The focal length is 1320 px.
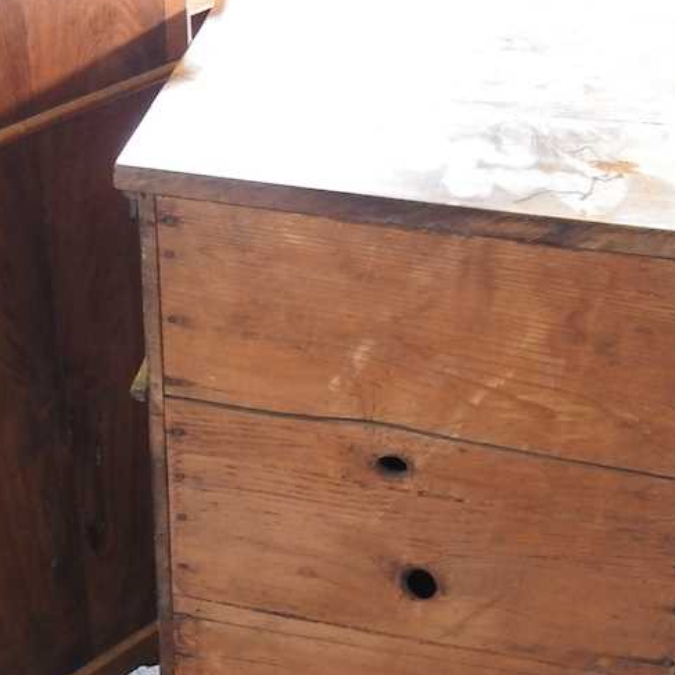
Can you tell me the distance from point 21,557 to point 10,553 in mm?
17

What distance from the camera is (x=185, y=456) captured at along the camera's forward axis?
1.03 m

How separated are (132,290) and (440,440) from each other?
0.42 metres

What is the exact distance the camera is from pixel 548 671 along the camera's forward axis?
108 cm

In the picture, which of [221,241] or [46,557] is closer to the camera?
[221,241]

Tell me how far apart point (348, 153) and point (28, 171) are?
337mm

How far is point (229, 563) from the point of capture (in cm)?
108

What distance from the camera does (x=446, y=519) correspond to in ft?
3.32

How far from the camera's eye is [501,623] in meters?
1.06

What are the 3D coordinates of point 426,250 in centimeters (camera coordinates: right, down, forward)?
(6, -6, 88)

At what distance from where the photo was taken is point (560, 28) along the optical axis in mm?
1108

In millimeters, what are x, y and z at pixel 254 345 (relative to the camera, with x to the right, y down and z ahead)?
(-60, 6, 955)

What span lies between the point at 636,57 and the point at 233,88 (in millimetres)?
319

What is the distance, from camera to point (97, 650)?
1444 millimetres

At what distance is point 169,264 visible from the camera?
3.04 ft

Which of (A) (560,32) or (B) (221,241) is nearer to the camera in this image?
(B) (221,241)

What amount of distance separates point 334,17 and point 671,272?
40cm

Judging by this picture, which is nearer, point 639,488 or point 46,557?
point 639,488

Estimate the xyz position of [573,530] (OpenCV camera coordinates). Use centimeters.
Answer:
(17, 14, 99)

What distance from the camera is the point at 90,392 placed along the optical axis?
128 centimetres

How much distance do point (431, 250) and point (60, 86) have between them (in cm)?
39

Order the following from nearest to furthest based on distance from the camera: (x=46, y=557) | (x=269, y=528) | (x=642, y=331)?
(x=642, y=331) < (x=269, y=528) < (x=46, y=557)

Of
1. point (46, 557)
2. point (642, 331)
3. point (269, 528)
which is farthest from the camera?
point (46, 557)
